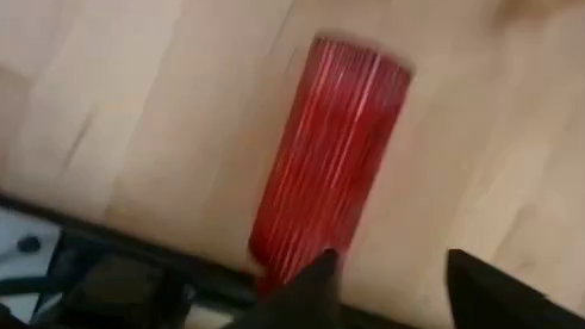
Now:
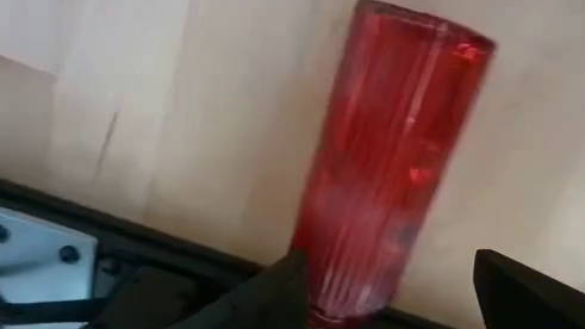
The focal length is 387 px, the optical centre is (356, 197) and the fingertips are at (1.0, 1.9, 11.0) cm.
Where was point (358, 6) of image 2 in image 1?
[317, 35]
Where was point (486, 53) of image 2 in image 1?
[407, 77]
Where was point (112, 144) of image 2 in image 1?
[83, 143]
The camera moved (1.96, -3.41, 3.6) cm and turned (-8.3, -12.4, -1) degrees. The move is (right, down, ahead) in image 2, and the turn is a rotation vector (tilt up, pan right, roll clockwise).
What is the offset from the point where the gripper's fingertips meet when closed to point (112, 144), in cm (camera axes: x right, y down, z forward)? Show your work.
Match in image 1: (83, 143)
Lens distortion: small
With the camera's turn undone = (83, 143) rotated by (8.3, 12.4, 1) degrees = (189, 90)
Disparity in x = 189 - 112 = 77 px
Pixels from centre = 189 - 356 = -167 px
Depth = (focal length * move right - pixels from centre * move ahead) / disparity = (387 * 1.96 - (-167) * 3.6) / 77 = (758.52 - (-601.2)) / 77 = 1359.72 / 77 = 17.7 cm
Right of the camera = (x - centre x) * depth / focal length = (112 - 356) * 17.7 / 387 = -11.2 cm
Down from the camera = (y - centre y) * depth / focal length = (144 - 197) * 17.7 / 387 = -2.4 cm
Offset = (right, down, depth) - fingertips = (-11.2, -2.4, 17.7) - (1.0, 1.9, 11.0) = (-12.2, -4.3, 6.7) cm
Between the fingers? no
